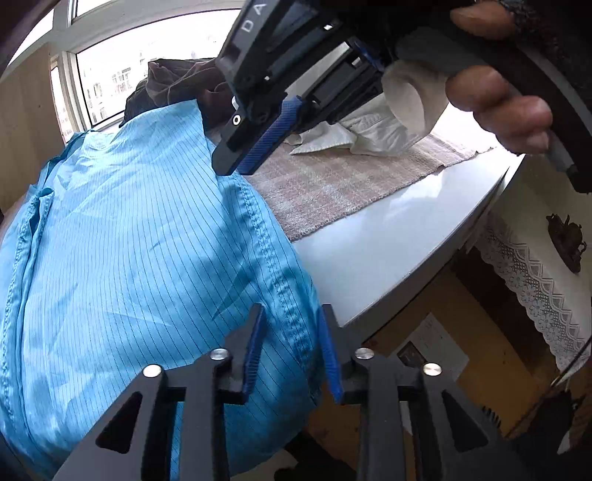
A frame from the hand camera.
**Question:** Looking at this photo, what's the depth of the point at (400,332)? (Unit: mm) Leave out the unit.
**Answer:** 559

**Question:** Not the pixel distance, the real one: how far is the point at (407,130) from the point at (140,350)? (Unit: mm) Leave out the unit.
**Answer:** 344

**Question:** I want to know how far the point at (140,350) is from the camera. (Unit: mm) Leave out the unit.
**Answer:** 100

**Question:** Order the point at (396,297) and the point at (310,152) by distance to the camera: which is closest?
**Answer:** point at (396,297)

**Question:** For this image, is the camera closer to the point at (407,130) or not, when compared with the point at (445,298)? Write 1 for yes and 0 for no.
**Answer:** 1

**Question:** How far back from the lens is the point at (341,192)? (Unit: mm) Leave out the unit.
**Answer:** 211

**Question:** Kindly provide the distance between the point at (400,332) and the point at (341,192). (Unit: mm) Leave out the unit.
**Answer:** 516

